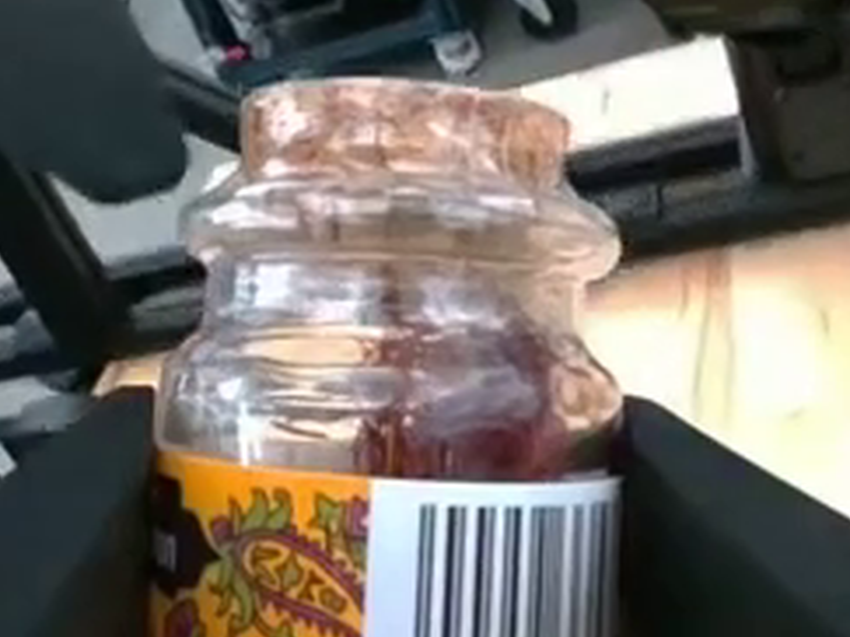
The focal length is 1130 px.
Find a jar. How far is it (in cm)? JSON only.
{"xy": [390, 400], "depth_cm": 8.2}
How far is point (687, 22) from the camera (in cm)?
40.9
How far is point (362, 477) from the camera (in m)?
0.080
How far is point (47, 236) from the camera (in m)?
0.568
